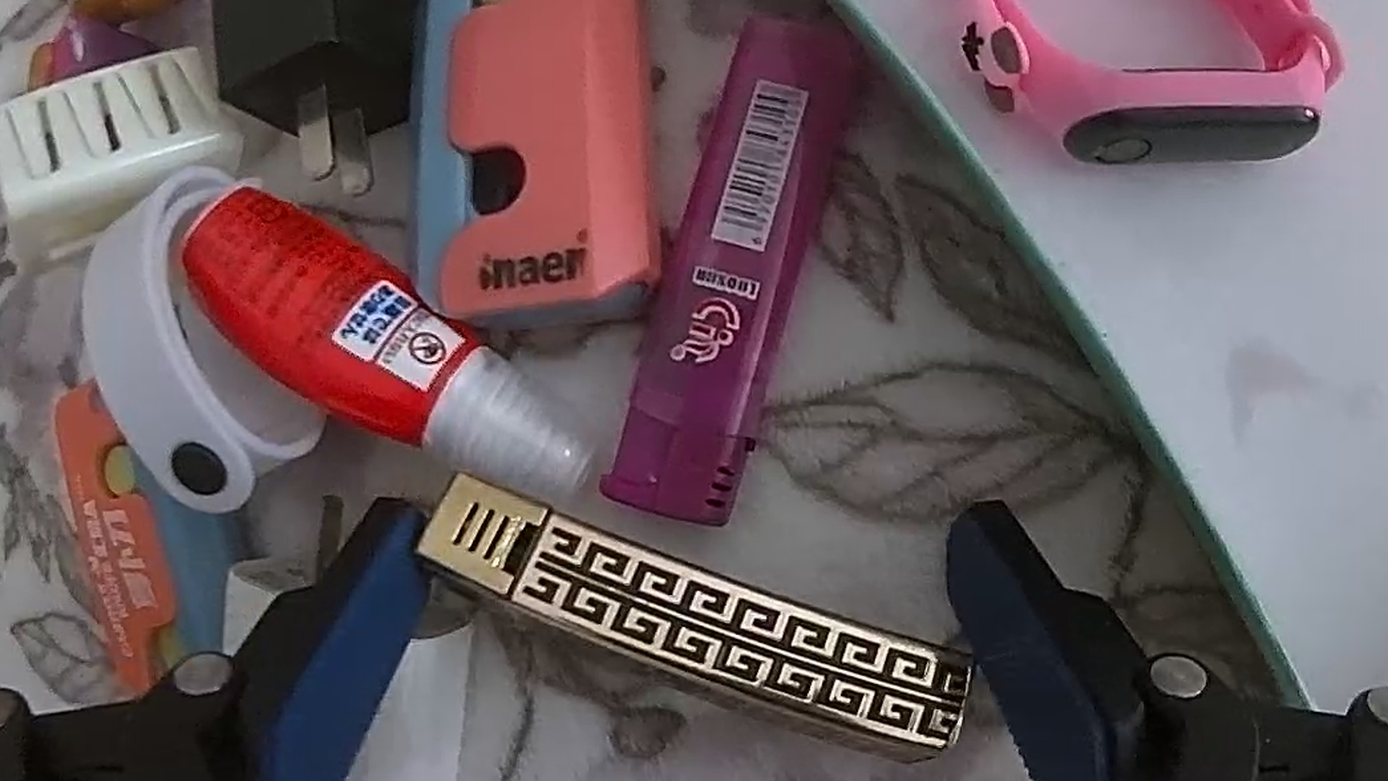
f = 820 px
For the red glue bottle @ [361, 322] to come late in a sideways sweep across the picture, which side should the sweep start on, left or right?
Right.
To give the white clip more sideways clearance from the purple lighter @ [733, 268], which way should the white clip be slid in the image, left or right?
Left.
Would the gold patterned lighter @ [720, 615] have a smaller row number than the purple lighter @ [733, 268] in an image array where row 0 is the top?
No.
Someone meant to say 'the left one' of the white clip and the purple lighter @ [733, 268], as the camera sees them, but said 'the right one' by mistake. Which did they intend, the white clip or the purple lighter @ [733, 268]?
The white clip.
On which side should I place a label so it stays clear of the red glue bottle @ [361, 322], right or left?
Right.
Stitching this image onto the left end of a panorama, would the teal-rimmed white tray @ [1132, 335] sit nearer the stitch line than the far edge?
Yes.
